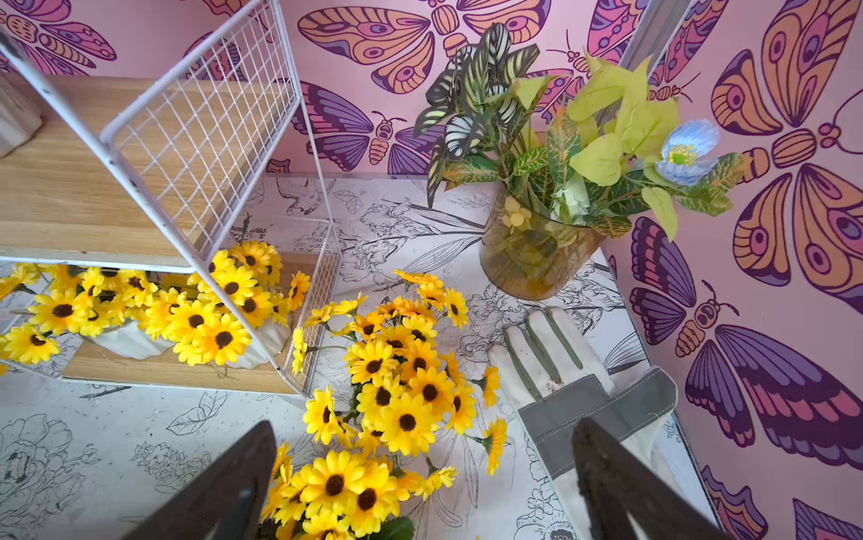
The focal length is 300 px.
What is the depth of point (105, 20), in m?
0.43
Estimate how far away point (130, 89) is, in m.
0.26
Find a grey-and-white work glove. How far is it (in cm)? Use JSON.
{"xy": [558, 387], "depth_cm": 37.9}
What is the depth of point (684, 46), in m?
0.40
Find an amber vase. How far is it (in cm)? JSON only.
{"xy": [531, 255], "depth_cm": 38.9}
